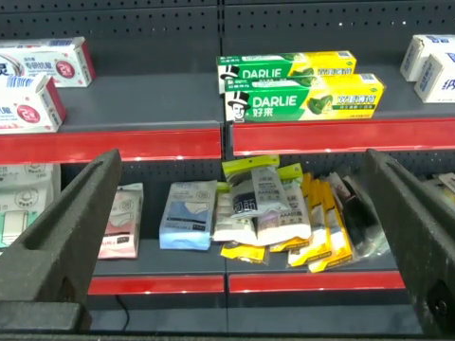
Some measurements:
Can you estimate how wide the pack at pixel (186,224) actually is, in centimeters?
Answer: Maybe 11.9 centimeters.
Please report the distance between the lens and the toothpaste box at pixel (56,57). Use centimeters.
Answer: Roughly 46.0 centimeters from the viewpoint.
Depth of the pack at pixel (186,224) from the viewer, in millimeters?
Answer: The camera is 751 millimeters from the pack at pixel (186,224).
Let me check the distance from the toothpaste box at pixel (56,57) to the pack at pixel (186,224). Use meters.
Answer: About 0.443 meters apart.
